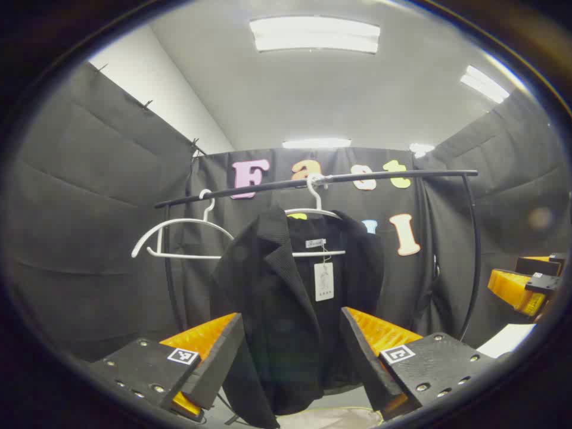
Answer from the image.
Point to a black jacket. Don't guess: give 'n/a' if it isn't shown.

(290, 310)

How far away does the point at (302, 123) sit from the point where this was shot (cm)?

252.4cm

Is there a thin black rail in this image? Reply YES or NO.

YES

